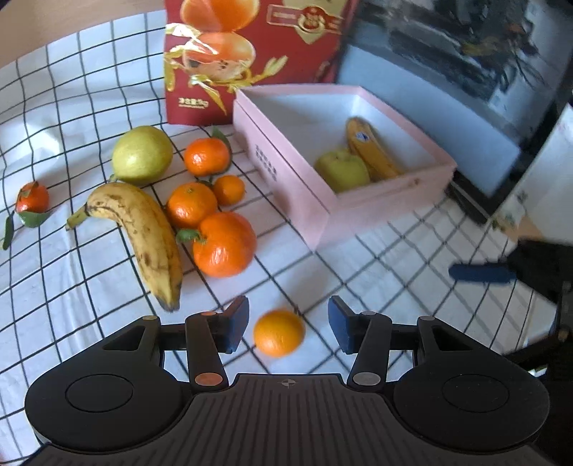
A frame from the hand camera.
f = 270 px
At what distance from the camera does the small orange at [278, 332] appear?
6.2 in

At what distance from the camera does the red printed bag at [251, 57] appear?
10.6 in

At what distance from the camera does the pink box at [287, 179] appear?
9.1 in

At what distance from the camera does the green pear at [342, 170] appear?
8.2 in

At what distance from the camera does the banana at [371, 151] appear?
11.7 in

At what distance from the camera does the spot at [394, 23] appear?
12.2 in

